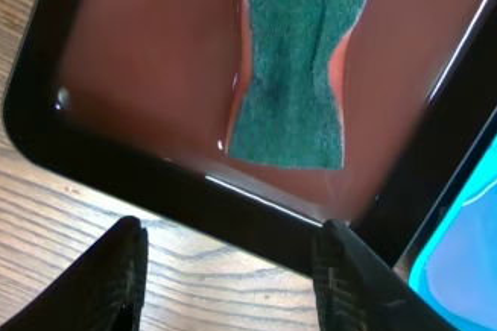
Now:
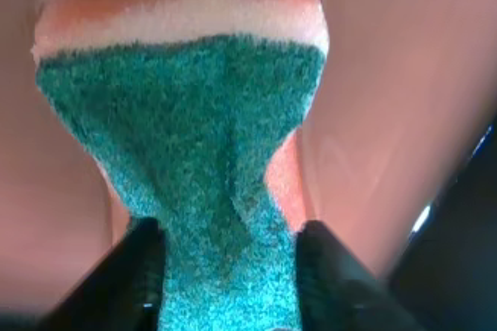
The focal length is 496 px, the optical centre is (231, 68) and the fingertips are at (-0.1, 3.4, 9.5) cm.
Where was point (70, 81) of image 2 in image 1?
out of view
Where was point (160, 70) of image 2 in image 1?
out of view
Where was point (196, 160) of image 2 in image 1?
[306, 23]
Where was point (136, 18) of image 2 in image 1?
out of view
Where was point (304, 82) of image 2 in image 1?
out of view
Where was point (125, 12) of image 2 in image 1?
out of view
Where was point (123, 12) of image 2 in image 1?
out of view
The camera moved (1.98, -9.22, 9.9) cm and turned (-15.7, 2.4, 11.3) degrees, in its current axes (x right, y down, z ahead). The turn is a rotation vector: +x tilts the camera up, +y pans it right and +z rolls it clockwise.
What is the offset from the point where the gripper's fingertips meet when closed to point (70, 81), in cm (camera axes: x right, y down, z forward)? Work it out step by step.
Match in image 1: out of view, so can't triangulate
Depth by eye ≈ 8.7 cm
Right of the camera = (x − centre x) × depth / focal length = (70 − 231) × 8.7 / 496 = -2.8 cm
Down from the camera = (y − centre y) × depth / focal length = (81 − 68) × 8.7 / 496 = 0.2 cm
From the fingertips = (right, down, depth) − fingertips = (-2.8, 0.2, 8.7) − (-0.1, 3.4, 9.5) = (-2.7, -3.2, -0.8) cm
Between the fingers? no
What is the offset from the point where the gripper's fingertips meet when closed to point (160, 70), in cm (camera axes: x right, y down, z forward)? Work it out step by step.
Match in image 1: out of view, so can't triangulate
Depth by eye ≈ 8.6 cm
Right of the camera = (x − centre x) × depth / focal length = (160 − 231) × 8.6 / 496 = -1.2 cm
Down from the camera = (y − centre y) × depth / focal length = (70 − 68) × 8.6 / 496 = 0.0 cm
From the fingertips = (right, down, depth) − fingertips = (-1.2, 0.0, 8.6) − (-0.1, 3.4, 9.5) = (-1.1, -3.4, -0.9) cm
Between the fingers? no
